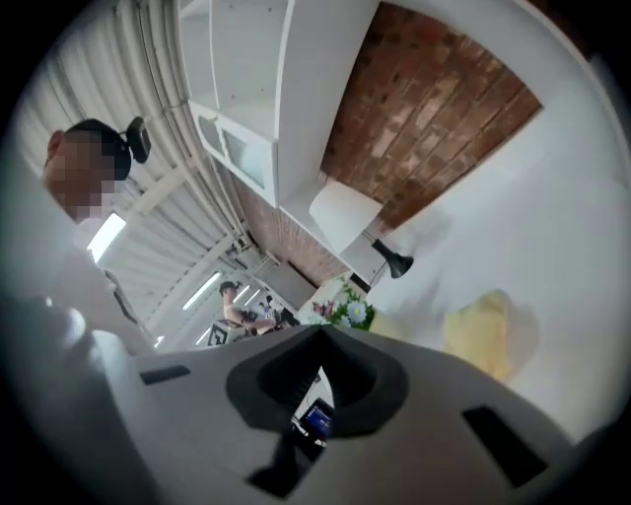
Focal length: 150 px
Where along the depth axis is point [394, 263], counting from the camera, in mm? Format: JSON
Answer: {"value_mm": 460}
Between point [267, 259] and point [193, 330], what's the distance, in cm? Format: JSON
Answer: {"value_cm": 359.3}
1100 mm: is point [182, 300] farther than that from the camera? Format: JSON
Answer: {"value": true}
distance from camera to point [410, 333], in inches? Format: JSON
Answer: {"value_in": 9.8}
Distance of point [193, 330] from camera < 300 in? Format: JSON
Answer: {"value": true}
